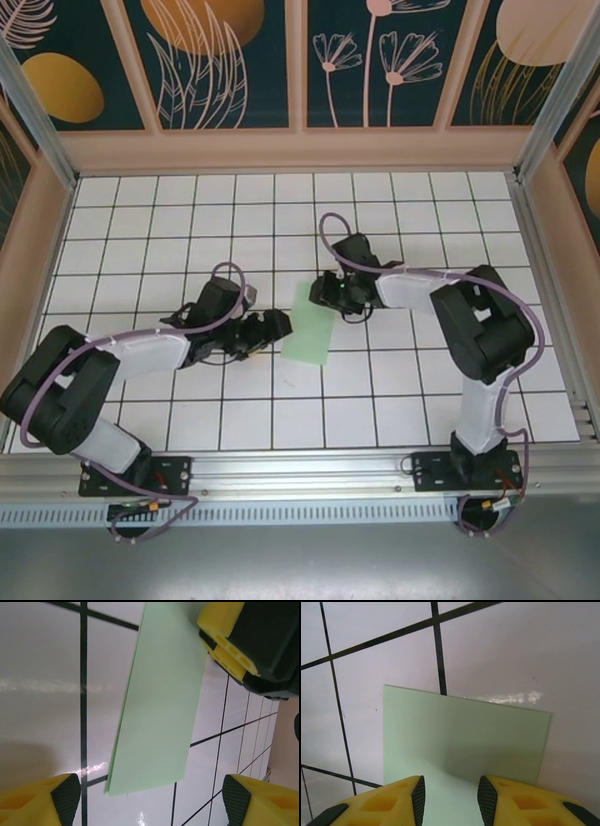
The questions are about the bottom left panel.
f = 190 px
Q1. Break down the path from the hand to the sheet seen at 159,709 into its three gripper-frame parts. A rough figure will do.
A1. right 0 in, up 0 in, forward 3 in

